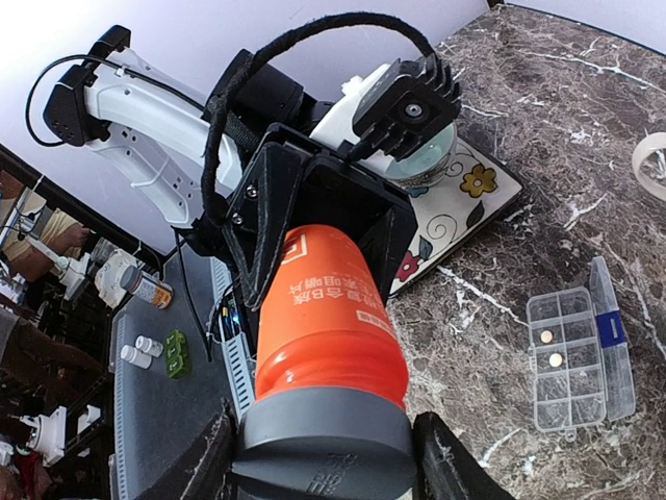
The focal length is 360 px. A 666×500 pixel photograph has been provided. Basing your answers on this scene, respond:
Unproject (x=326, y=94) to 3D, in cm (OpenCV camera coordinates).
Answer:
(0.6, -31.5, 67.4)

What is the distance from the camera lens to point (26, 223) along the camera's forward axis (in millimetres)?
711

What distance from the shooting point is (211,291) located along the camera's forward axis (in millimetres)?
628

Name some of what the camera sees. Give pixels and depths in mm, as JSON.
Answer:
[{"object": "grey cap", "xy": [324, 447], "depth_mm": 74}]

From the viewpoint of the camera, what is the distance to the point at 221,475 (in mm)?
76

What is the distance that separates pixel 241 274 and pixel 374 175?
0.100 m

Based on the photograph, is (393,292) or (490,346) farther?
(393,292)

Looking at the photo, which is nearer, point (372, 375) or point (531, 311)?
point (372, 375)

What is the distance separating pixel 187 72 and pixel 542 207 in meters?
0.613

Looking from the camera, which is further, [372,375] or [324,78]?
[324,78]

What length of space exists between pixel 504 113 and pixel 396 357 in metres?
0.478

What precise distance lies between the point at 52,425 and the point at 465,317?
3.350 ft

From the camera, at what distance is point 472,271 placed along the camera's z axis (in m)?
0.369

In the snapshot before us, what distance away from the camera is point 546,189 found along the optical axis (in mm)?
358

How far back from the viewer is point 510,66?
0.483m

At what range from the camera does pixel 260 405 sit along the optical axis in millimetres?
85

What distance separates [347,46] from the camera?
2.039 ft

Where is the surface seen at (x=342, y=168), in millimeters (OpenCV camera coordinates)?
(11, -46, 197)
